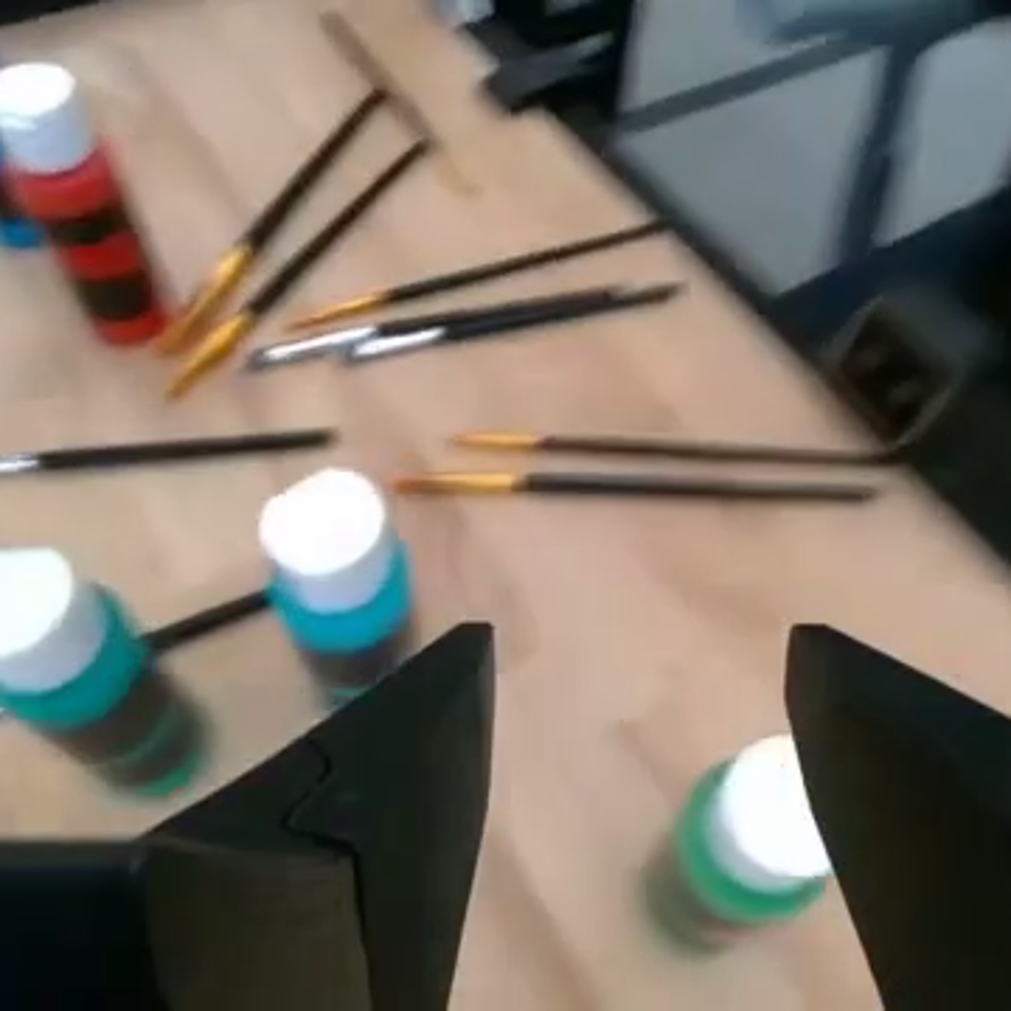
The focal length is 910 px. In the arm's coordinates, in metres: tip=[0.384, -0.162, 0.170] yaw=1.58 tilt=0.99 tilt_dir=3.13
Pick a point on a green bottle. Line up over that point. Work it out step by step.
Green bottle: pixel (739, 841)
Where the gripper would land: (587, 959)
Offset right in the image ≈ 0.024 m
Offset up in the image ≈ 0.002 m
Image right, in the arm's axes = (cos(yaw), sin(yaw)) = (cos(1.58), sin(1.58)) = (-0.009, 1.000)
Image up, in the arm's axes = (-sin(yaw), cos(yaw)) = (-1.000, -0.009)
Move = offset right · image right + offset up · image up = 0.024 · (-0.009, 1.000) + 0.002 · (-1.000, -0.009) = (-0.002, 0.024) m
Target = tip + move = (0.384, -0.162) + (-0.002, 0.024) = (0.382, -0.138) m
Length of the move = √((-0.002)² + 0.024²) = 0.024 m
Already lined up (within 0.02 m)? 0.024 ≥ 0.02, so no
